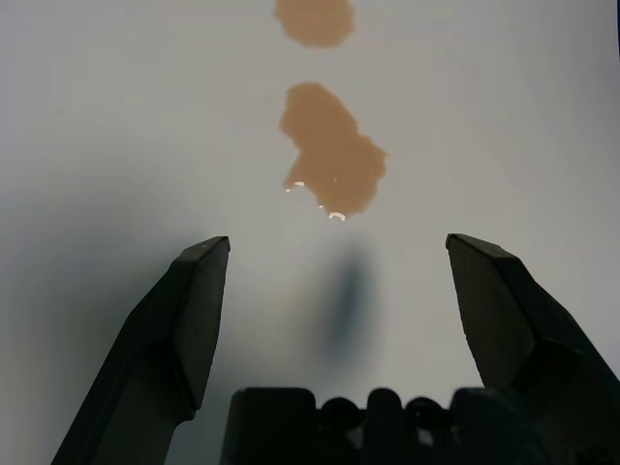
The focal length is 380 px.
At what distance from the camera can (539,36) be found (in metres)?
0.238

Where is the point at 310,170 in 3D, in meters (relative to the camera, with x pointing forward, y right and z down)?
(0.169, 0.000, -0.029)

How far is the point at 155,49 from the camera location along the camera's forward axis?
0.539 feet

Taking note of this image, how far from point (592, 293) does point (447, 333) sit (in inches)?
3.60

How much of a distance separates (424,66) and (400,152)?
58 millimetres

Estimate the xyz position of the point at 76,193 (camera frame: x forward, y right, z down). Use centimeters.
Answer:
(13.9, -8.6, -1.5)

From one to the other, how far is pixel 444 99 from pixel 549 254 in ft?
0.319

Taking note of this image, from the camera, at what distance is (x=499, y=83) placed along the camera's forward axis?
21.8 centimetres

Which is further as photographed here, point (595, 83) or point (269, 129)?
point (595, 83)

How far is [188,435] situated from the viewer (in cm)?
12.7

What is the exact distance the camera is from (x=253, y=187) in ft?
0.524

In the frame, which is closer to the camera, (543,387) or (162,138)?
(543,387)

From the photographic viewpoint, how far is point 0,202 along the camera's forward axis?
0.131 meters

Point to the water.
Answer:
(315, 19)

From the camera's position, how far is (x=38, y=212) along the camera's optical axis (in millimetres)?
134

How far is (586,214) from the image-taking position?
0.209 metres

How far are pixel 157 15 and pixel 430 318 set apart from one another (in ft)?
0.590

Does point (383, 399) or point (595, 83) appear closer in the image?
point (383, 399)
